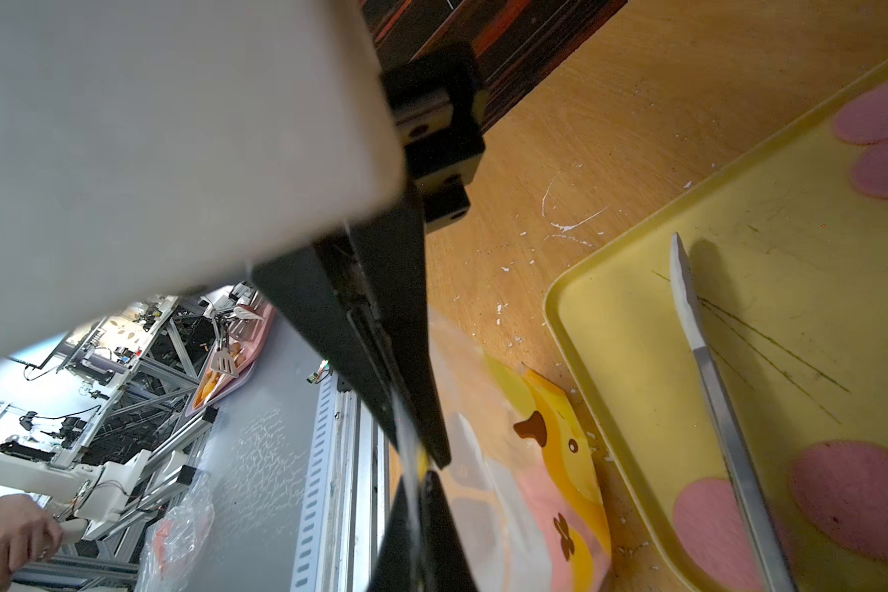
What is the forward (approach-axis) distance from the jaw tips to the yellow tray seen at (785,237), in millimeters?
Along where the gripper points, the separation between its tips and the yellow tray seen at (785,237) is 142 millimeters.
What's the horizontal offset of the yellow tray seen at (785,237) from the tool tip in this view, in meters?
To line the gripper up with the yellow tray seen at (785,237), it needs to move 0.231 meters to the right.
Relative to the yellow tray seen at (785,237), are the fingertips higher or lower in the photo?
The fingertips are lower in the photo.
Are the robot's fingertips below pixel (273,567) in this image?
No.
